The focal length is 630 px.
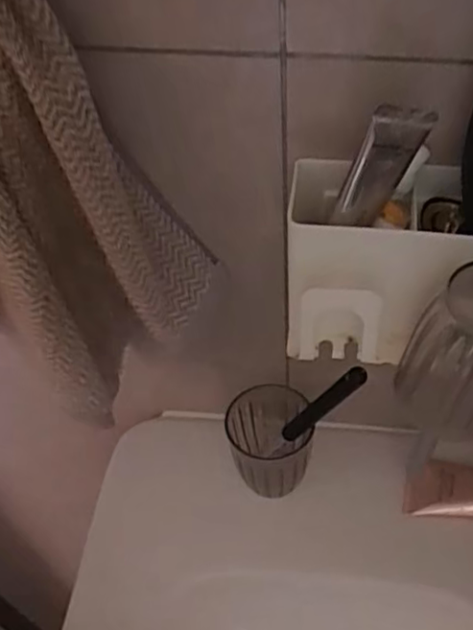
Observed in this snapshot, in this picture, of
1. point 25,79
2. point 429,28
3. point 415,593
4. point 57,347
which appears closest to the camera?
point 25,79

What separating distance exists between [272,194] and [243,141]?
0.05 m

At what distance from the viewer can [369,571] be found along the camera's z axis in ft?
1.69

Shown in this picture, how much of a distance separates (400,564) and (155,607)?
0.699 feet

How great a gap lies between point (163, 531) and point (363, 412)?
21.7 cm

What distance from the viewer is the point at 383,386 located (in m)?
0.57

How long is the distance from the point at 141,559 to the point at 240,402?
0.524 feet

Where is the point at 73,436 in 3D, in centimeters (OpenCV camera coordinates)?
(-18.2, 13.9, 71.6)

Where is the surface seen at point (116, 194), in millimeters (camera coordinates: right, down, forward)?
(-68, -68, 382)

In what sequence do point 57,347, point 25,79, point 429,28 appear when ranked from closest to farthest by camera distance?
point 25,79, point 429,28, point 57,347

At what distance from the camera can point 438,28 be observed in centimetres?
37.5

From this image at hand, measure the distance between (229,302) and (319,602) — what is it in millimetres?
268

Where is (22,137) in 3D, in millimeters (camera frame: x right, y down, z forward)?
(-111, -91, 356)

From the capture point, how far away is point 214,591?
1.720 feet

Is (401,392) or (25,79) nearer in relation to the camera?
(25,79)

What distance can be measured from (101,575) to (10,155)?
0.35 meters

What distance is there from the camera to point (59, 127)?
350 mm

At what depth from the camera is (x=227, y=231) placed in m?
0.47

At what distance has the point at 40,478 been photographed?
780 millimetres

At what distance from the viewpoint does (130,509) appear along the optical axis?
545 mm

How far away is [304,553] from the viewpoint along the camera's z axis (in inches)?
20.85

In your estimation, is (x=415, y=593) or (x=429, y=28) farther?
(x=415, y=593)
